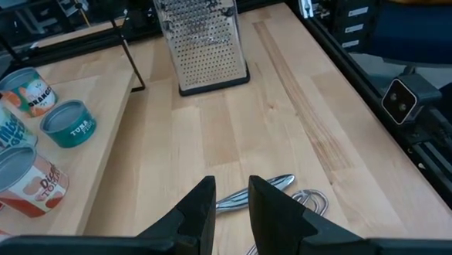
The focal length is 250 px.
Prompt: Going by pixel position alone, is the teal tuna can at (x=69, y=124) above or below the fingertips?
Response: In the picture, the teal tuna can at (x=69, y=124) is above the fingertips.

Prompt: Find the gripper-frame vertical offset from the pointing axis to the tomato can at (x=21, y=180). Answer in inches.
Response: It's 2.6 inches down in the gripper's frame.

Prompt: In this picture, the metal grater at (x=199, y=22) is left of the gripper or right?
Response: Left, as far as I can tell.

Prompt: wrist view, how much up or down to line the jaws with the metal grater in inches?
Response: A correction of 3.8 inches up.

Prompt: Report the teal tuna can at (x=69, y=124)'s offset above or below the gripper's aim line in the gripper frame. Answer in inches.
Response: Move the gripper 1.4 inches down.

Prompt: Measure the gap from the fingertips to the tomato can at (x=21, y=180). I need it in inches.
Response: 9.7 inches from the fingertips.

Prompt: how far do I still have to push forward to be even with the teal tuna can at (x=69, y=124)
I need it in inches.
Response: About 8.8 inches along the axis.

